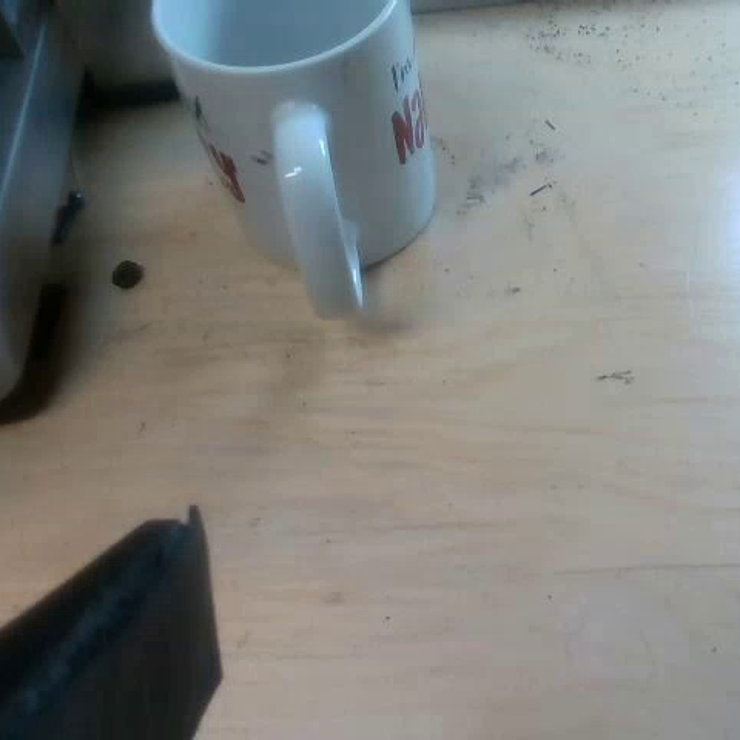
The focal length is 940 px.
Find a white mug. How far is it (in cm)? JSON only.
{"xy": [306, 124], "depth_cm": 28.8}
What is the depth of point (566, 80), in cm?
41.0
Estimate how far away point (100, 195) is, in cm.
39.3
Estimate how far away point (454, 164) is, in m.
0.39
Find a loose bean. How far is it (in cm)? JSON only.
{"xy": [125, 275], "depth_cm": 36.8}
